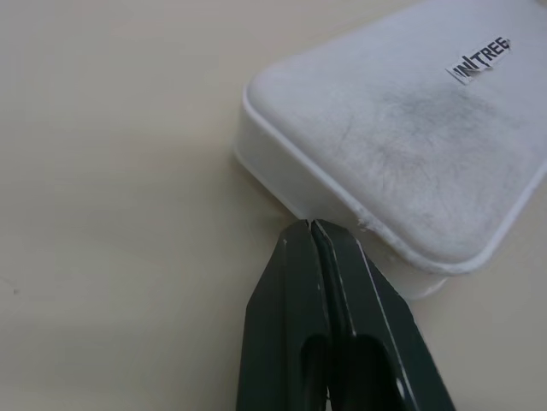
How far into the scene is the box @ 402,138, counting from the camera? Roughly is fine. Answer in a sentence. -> The box @ 402,138 sits about 10cm away.
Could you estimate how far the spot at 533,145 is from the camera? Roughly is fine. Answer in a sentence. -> It's roughly 11cm from the lens.
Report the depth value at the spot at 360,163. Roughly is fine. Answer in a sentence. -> That's 9cm.
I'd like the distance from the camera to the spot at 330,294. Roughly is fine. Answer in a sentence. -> It's roughly 6cm from the lens.
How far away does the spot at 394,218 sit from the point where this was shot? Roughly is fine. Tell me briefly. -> Estimated at 8cm.
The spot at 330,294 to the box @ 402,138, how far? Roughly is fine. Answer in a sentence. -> That's roughly 6cm.
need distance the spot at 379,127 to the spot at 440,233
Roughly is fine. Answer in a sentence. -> They're about 3cm apart.
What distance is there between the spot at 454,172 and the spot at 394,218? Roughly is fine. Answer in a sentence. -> I'd say 3cm.
